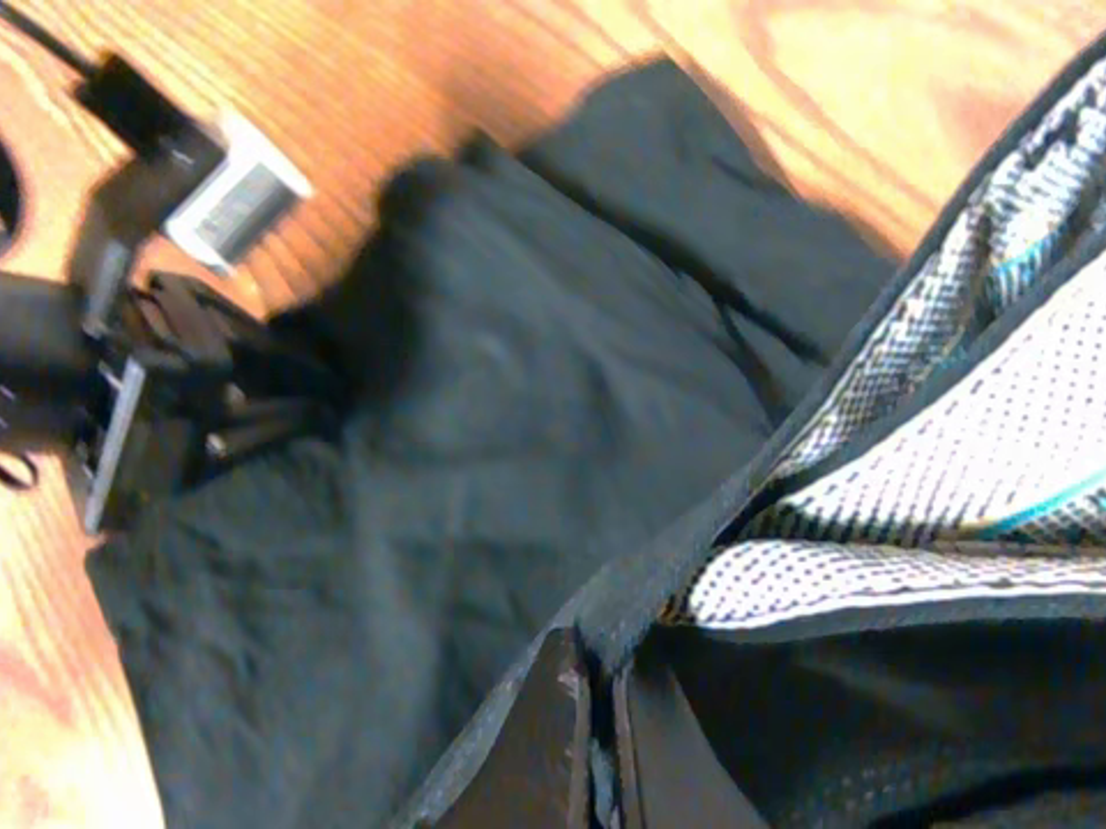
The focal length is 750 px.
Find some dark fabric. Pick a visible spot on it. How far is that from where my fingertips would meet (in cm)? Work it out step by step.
Where the fingertips would meet: pixel (593, 685), depth ≈ 9.5 cm
Dark fabric: pixel (579, 325), depth ≈ 30.7 cm
Ahead = object depth - fingertip depth = 30.7 - 9.5 = 21.2 cm
Right of the fingertips ≈ -0.6 cm
Down from the fingertips ≈ -7.0 cm
Total distance = √(ahead² + right² + down²) = √(21.2² + (-0.6)² + (-7.0)²) = 22.3 cm
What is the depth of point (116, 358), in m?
0.223
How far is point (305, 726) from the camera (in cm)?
29.2
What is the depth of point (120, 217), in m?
0.220
